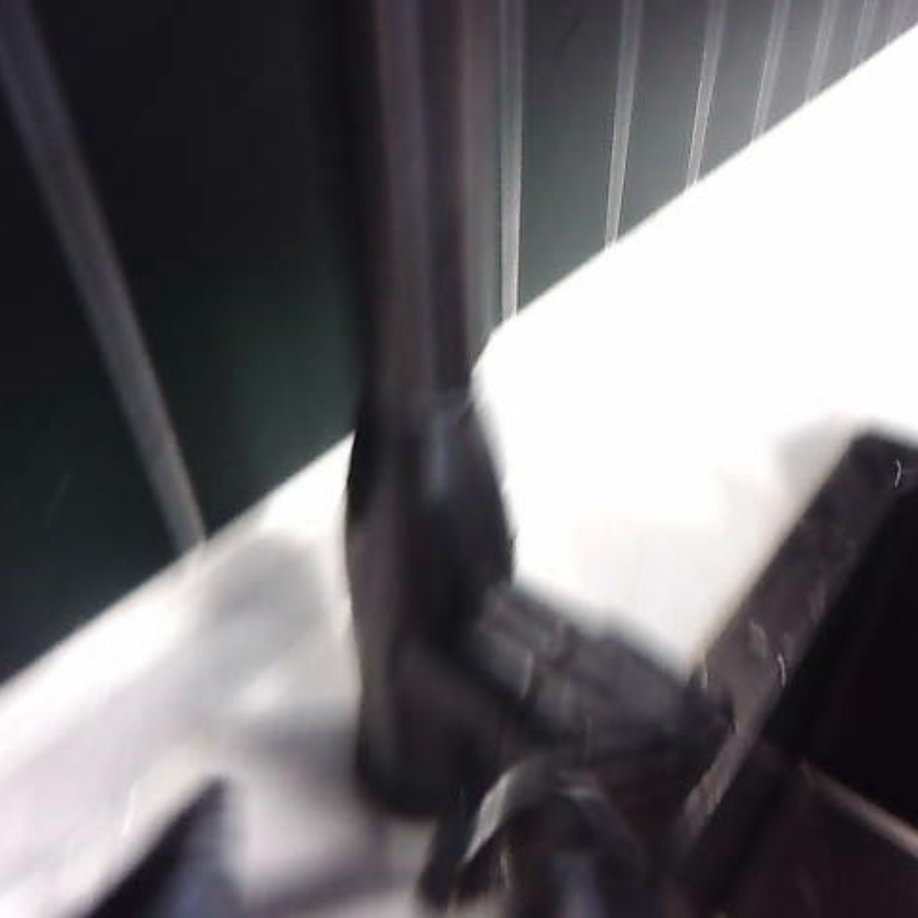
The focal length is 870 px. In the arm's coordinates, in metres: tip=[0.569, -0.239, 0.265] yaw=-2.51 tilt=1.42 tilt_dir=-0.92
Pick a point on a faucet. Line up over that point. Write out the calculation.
Faucet: at (427, 383)
Where the gripper would land: (405, 851)
Gap right in the picture ≈ 0.000 m
Gap up in the picture ≈ 0.078 m
Picture right, in the arm's axes = (cos(yaw), sin(yaw)) = (cos(-2.51), sin(-2.51)) = (-0.807, -0.590)
Picture up, in the arm's axes = (-sin(yaw), cos(yaw)) = (0.590, -0.807)
Move = gap right · picture right + gap up · picture up = 0.000 · (-0.807, -0.590) + 0.078 · (0.590, -0.807) = (0.046, -0.063) m
Goal = tip + move = (0.569, -0.239) + (0.046, -0.063) = (0.615, -0.302) m
Length of the move = √(0.046² + (-0.063)²) = 0.078 m
Already lined up (within 0.02 m)? 0.078 ≥ 0.02, so no
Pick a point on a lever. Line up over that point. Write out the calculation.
Lever: at (568, 670)
Where the gripper would land: (405, 851)
Gap right in the picture ≈ 0.021 m
Gap up in the picture ≈ 0.060 m
Picture right, in the arm's axes = (cos(yaw), sin(yaw)) = (cos(-2.51), sin(-2.51)) = (-0.807, -0.590)
Picture up, in the arm's axes = (-sin(yaw), cos(yaw)) = (0.590, -0.807)
Move = gap right · picture right + gap up · picture up = 0.021 · (-0.807, -0.590) + 0.060 · (0.590, -0.807) = (0.018, -0.061) m
Goal = tip + move = (0.569, -0.239) + (0.018, -0.061) = (0.587, -0.300) m
Length of the move = √(0.018² + (-0.061)²) = 0.064 m
Already lined up (within 0.02 m)? 0.064 ≥ 0.02, so no
